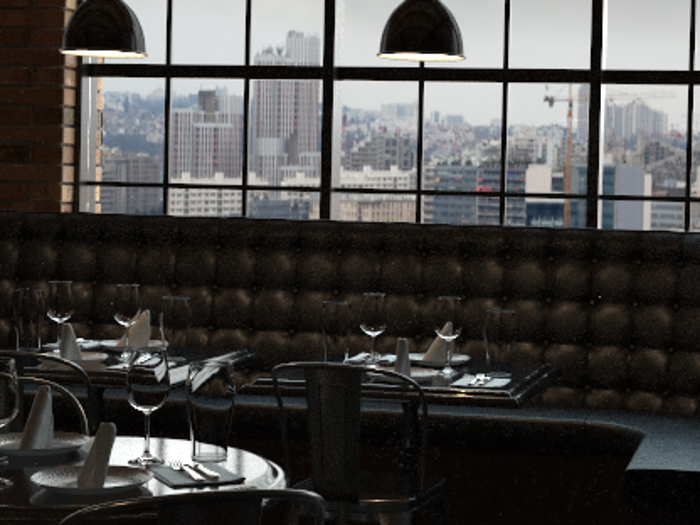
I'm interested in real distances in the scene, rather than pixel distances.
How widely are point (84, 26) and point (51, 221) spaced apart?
1845 mm

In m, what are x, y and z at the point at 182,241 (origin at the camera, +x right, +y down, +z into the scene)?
(-0.71, -0.09, 6.55)

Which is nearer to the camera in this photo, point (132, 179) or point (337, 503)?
point (337, 503)

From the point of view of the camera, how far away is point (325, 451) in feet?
14.1

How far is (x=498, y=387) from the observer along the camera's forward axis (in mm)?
4497

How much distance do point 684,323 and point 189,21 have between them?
2798 millimetres

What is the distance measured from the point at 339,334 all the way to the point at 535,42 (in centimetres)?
222

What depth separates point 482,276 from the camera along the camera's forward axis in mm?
6148

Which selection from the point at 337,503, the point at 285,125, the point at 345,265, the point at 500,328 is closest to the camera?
the point at 337,503

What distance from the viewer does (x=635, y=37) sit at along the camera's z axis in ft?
21.4

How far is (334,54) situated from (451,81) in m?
0.55

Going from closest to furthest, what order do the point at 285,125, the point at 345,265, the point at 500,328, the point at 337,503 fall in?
the point at 337,503, the point at 500,328, the point at 345,265, the point at 285,125

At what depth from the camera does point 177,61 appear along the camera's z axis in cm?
712

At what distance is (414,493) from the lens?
4.40m

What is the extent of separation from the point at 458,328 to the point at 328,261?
1597mm

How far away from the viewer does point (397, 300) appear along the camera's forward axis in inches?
245

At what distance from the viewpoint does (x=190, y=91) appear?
7.11m

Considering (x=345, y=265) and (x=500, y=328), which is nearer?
(x=500, y=328)

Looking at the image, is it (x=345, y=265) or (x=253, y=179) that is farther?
(x=253, y=179)

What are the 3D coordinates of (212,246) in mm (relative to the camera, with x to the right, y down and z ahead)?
(-582, -70, 6513)

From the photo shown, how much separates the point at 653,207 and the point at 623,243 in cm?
60

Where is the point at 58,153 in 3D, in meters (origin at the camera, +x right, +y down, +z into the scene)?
(-1.34, -0.50, 7.09)

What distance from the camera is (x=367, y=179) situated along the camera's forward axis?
6.89m
